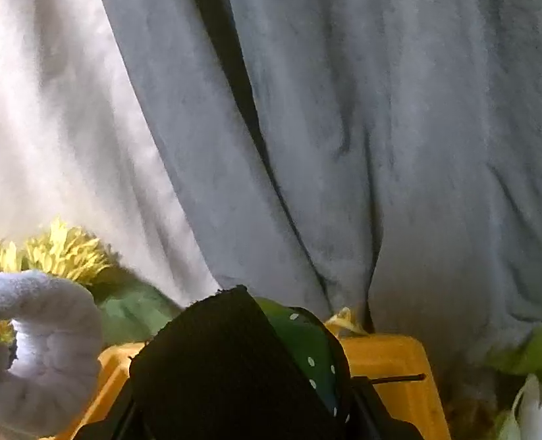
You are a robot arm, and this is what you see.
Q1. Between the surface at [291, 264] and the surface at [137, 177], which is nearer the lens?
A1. the surface at [291, 264]

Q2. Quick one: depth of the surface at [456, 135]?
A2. 0.274 m

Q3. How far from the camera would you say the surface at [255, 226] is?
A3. 0.364 m

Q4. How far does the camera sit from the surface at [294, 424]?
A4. 0.082 m

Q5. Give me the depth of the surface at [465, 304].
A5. 0.335 m

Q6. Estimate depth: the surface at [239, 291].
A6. 0.100 m

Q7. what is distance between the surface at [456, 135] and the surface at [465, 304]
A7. 0.156 m

